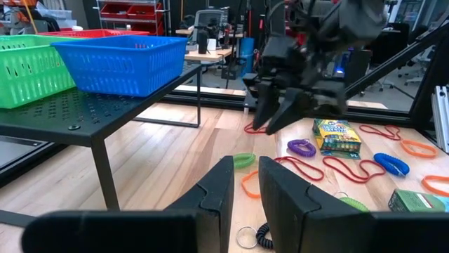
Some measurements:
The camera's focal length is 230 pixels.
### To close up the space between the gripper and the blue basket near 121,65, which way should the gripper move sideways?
Left

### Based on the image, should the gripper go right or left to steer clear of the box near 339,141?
Left

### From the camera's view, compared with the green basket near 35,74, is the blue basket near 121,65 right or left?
Right

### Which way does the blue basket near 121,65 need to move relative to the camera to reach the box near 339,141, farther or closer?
Farther

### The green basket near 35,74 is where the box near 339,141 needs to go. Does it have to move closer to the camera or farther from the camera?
Closer

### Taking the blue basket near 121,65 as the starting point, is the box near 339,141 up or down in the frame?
Down

